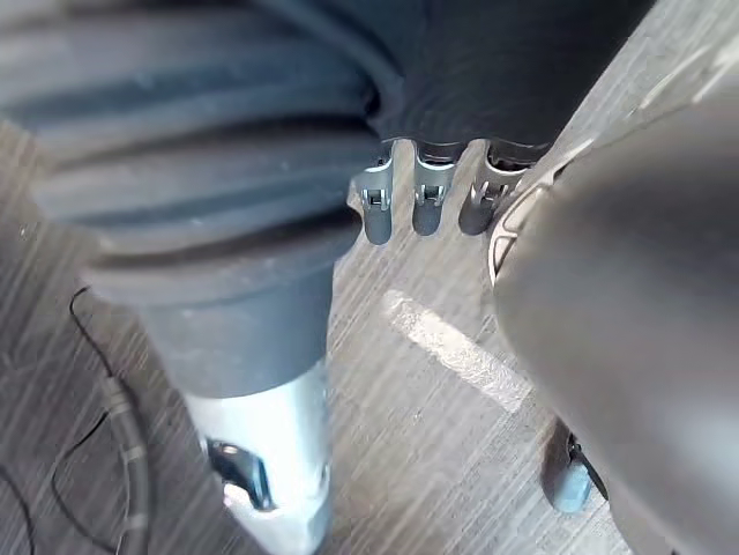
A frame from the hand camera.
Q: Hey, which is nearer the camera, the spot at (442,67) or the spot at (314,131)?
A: spot at (314,131)
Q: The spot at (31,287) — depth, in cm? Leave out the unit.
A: 76.7
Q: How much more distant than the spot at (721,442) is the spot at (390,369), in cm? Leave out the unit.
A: 54.9
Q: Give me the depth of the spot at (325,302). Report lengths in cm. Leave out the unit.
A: 6.9
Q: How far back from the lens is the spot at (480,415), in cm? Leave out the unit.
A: 60.1
